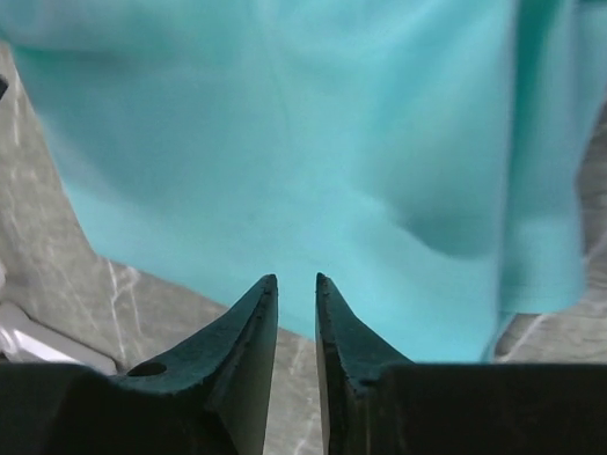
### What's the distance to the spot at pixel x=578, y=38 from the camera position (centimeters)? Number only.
13.5

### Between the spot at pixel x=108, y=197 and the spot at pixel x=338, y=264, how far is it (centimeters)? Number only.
13.8

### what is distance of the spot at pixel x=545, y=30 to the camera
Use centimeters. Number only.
13.5

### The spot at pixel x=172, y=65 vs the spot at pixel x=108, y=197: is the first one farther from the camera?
No.

